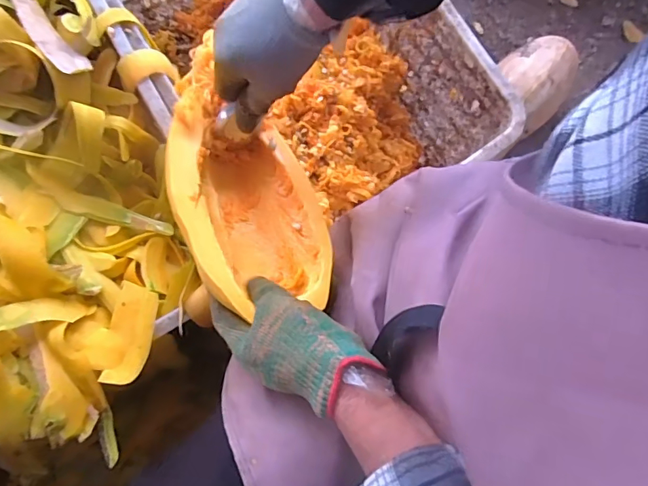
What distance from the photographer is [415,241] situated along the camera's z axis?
0.361 meters

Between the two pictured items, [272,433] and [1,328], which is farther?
[1,328]

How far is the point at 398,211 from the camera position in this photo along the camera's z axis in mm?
418

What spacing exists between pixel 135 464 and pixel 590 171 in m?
0.597

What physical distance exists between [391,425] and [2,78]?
527 mm

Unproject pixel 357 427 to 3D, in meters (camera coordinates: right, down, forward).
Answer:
(0.021, 0.117, 0.298)

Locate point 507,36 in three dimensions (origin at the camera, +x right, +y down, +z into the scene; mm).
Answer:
(331, -374, 868)

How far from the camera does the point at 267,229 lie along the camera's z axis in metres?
0.427

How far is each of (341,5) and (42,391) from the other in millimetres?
409

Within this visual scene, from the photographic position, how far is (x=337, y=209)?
0.647 metres

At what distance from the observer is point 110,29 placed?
49.1 cm

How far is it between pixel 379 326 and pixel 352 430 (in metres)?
0.080

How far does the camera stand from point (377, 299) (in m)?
0.362

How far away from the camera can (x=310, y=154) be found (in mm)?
624

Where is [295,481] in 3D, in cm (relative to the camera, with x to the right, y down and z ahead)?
(-2.1, 16.7, 32.6)

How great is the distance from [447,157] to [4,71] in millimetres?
570

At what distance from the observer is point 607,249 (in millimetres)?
150

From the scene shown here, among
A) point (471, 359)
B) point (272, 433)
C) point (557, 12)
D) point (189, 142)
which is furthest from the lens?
point (557, 12)

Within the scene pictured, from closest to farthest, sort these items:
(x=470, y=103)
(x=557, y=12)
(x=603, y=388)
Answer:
(x=603, y=388)
(x=470, y=103)
(x=557, y=12)

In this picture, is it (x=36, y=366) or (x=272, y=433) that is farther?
(x=36, y=366)

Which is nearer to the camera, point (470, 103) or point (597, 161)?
point (597, 161)

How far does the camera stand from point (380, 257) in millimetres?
376

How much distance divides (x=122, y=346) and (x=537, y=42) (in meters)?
0.747
